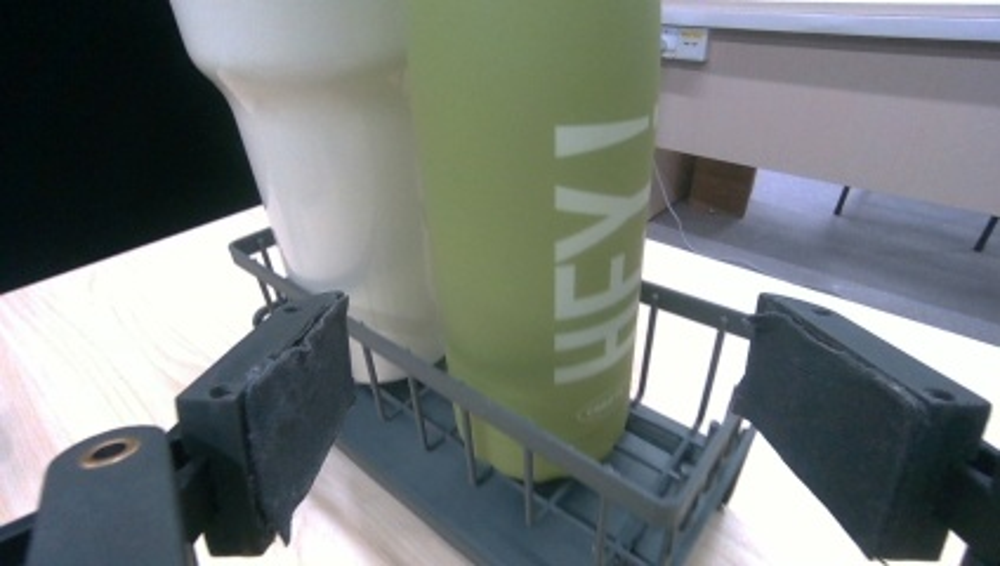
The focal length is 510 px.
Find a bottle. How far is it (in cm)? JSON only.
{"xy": [531, 213], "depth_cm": 13.1}
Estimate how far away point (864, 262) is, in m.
1.674
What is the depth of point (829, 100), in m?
1.306
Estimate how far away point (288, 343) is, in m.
0.078
